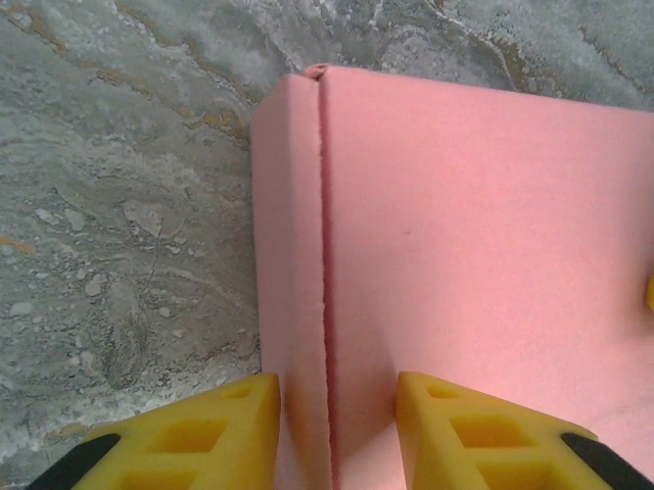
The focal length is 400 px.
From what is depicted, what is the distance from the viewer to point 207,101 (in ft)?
0.36

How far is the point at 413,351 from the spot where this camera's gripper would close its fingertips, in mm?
21

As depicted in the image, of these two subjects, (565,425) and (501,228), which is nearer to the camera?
(565,425)

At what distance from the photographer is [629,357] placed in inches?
5.41

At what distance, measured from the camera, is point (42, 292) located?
0.10 m

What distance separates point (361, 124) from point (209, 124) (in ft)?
0.15

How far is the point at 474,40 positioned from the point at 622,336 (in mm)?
119

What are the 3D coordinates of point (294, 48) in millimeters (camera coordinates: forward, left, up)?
(121, 11, 60)

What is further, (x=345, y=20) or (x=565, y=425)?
(x=345, y=20)

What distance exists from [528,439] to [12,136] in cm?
12.3

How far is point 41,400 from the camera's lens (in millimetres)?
97

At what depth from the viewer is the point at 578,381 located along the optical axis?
0.413 ft

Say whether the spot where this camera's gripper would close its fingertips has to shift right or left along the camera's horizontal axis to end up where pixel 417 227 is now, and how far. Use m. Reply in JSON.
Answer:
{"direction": "right", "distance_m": 0.019}

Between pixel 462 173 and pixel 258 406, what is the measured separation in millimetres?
72

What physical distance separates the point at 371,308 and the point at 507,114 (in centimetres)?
6.4

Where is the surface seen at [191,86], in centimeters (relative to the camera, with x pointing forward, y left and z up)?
(10.9, 3.8, 4.3)

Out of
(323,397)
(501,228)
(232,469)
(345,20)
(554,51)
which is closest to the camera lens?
(232,469)

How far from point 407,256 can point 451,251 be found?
0.044ft

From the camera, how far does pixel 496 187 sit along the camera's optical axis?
10.6cm

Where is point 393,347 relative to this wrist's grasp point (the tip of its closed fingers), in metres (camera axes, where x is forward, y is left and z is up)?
(0.001, -0.013, 0.011)

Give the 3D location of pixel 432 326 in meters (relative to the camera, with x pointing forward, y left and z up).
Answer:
(0.099, -0.025, -0.020)

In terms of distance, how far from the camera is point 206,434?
2.80 inches

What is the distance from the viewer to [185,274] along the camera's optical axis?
0.11 m

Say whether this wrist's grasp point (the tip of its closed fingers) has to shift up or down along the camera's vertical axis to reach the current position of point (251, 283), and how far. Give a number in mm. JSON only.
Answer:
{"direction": "up", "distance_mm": 24}

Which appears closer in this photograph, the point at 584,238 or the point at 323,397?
the point at 323,397

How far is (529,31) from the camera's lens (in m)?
0.16

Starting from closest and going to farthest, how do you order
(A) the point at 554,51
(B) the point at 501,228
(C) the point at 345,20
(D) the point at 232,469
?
(D) the point at 232,469 → (B) the point at 501,228 → (C) the point at 345,20 → (A) the point at 554,51
